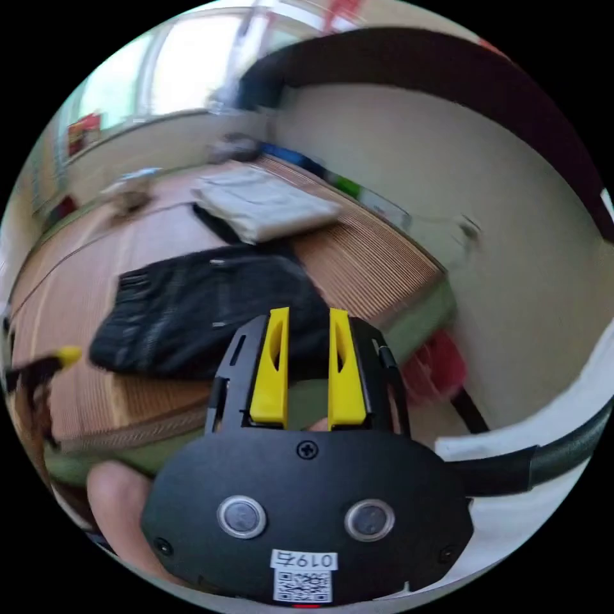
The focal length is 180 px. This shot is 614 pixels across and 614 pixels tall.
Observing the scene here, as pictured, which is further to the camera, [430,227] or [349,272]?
[430,227]

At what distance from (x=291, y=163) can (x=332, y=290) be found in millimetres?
1298

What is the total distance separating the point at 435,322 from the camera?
55.2 centimetres

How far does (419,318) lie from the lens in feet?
1.695

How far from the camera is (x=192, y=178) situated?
948 mm

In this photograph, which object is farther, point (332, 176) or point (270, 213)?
point (332, 176)

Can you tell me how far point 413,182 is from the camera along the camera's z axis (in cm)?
74.9

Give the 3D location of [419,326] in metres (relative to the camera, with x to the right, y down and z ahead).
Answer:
(0.359, 0.043, 0.513)

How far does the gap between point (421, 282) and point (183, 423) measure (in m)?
0.759

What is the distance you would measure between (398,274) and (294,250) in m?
0.339

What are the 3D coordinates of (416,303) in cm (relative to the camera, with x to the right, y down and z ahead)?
(34.8, -3.1, 52.0)

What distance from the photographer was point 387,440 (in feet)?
0.149

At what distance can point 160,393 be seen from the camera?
247 millimetres

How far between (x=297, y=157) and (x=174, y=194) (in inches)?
35.69

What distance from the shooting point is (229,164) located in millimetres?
1228

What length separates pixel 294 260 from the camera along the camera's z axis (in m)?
0.454

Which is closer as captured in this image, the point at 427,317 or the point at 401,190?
the point at 427,317

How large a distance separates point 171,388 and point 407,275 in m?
0.709

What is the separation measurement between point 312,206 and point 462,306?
3.143 feet

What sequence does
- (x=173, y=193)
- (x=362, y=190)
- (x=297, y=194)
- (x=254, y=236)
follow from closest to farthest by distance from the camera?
(x=254, y=236), (x=297, y=194), (x=173, y=193), (x=362, y=190)

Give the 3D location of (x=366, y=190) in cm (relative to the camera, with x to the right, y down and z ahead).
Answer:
(38.6, -80.7, 99.4)

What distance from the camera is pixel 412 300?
1.679ft

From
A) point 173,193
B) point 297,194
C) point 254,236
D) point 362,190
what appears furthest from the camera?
point 362,190
